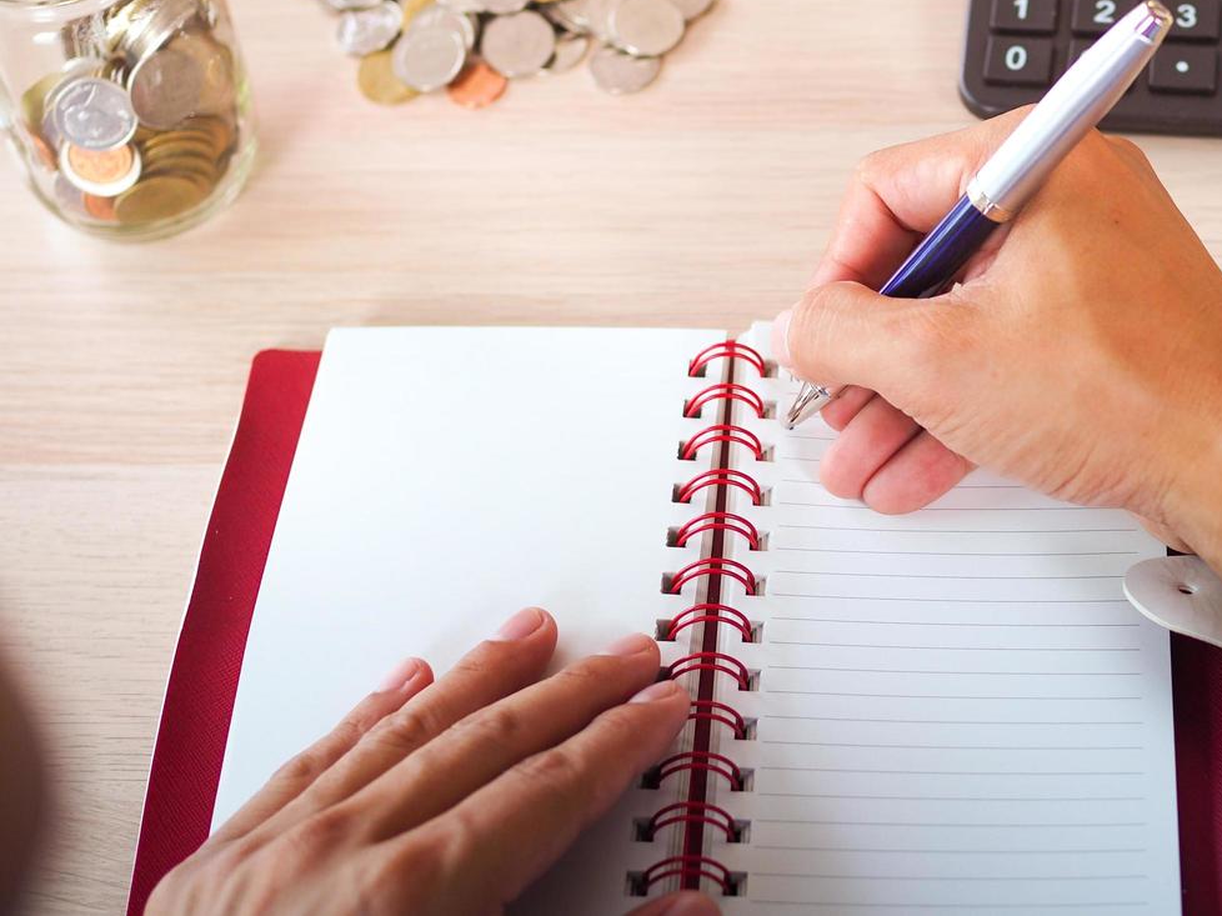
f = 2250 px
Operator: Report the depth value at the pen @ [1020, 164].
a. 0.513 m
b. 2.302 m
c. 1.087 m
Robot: a. 0.513 m
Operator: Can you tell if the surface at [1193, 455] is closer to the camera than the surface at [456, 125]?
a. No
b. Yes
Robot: b. Yes
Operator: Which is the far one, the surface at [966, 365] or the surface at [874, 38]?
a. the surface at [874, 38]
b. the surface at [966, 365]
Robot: a. the surface at [874, 38]
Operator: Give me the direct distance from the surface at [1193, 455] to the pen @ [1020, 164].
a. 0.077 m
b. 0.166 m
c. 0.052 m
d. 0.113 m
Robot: a. 0.077 m
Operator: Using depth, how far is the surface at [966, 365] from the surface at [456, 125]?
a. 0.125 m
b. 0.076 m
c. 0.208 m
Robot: c. 0.208 m
